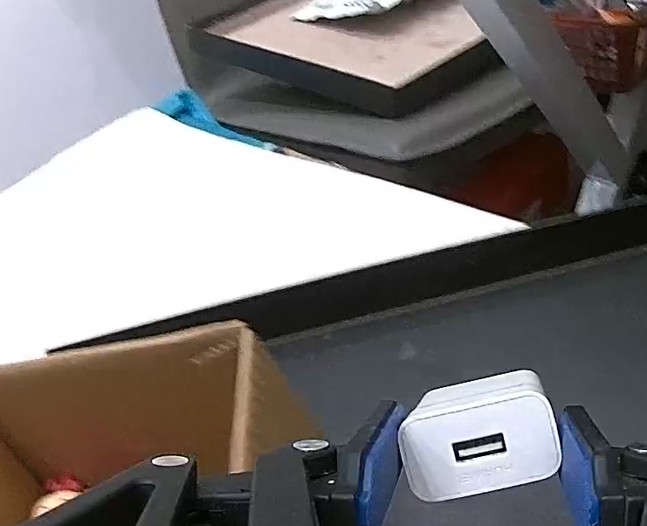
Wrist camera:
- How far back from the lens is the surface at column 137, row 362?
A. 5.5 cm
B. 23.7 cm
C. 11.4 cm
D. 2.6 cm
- B
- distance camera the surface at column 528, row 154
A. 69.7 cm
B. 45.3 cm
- A
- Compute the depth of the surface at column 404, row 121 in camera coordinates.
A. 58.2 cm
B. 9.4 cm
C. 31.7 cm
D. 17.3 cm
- A
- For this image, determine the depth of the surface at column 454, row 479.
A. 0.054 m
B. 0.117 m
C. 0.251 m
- B
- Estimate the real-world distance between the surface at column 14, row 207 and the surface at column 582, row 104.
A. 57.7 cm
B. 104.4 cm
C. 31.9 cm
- A
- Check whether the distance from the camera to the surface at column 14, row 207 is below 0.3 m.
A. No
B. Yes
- A
